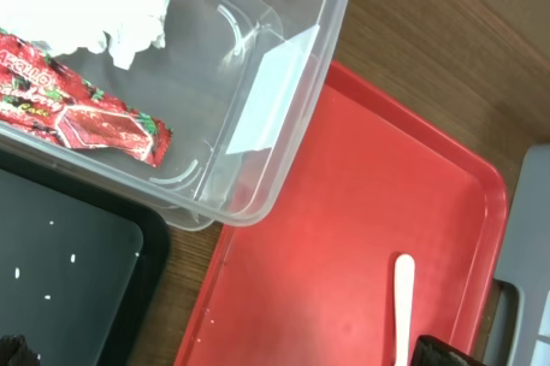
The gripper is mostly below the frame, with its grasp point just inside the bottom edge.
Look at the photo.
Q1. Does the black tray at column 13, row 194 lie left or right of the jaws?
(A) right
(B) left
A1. (B) left

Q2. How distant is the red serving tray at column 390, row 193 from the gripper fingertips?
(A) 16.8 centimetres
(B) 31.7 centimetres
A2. (B) 31.7 centimetres

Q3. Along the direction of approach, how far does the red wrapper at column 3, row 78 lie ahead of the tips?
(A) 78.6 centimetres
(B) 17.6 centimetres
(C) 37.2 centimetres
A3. (B) 17.6 centimetres

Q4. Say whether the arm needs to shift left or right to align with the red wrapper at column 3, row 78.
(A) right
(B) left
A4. (B) left

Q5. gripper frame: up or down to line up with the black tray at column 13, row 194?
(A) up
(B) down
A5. (B) down

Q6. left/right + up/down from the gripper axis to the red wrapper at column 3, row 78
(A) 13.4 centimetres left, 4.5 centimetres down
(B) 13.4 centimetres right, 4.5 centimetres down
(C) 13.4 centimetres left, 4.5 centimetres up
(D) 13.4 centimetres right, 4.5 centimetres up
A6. (C) 13.4 centimetres left, 4.5 centimetres up

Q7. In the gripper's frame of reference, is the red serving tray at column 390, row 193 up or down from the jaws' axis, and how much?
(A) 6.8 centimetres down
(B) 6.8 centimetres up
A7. (A) 6.8 centimetres down

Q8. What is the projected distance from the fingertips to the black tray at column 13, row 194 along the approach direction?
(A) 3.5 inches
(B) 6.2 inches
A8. (B) 6.2 inches

